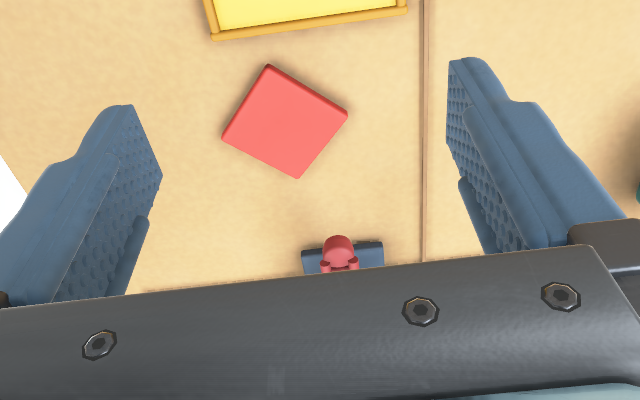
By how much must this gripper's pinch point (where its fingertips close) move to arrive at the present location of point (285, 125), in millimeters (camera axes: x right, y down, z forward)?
(-12, -18, 124)

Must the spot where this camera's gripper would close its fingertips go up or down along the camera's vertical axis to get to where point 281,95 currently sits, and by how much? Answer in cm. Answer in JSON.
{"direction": "up", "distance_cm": 3.3}

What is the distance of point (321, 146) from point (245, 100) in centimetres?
5.2

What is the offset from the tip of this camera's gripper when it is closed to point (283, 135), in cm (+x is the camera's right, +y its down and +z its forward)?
(-1.4, -1.3, 12.9)

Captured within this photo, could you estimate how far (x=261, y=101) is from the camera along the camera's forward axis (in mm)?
266

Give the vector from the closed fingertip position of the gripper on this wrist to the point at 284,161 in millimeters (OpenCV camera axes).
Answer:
(-14, 1, 140)

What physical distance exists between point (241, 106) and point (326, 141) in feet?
0.175

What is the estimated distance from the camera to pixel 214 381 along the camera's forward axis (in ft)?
0.190

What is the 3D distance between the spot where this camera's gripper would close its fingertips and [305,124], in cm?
12.6

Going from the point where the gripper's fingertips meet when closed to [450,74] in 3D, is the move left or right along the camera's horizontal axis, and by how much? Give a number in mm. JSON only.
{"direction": "right", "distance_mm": 46}

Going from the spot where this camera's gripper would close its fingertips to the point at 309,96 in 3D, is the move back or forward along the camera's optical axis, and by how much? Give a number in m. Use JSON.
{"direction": "forward", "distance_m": 0.113}

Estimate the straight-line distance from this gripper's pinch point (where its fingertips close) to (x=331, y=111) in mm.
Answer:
123

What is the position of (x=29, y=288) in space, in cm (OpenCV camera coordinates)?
(-5.5, 1.7, 9.0)

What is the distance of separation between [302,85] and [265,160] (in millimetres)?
53

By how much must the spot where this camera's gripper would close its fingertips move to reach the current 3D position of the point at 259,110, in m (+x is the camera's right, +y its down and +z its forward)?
(-0.026, -0.026, 0.118)

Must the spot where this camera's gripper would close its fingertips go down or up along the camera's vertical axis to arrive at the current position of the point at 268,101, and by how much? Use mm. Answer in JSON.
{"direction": "up", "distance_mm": 30}

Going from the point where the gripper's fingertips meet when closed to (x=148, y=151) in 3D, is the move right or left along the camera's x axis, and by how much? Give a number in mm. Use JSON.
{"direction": "left", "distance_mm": 46}

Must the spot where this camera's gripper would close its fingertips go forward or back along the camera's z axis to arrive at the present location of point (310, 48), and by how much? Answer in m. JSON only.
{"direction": "forward", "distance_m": 0.104}

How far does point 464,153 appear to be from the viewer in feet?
0.439

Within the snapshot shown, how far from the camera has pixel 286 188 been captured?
315mm
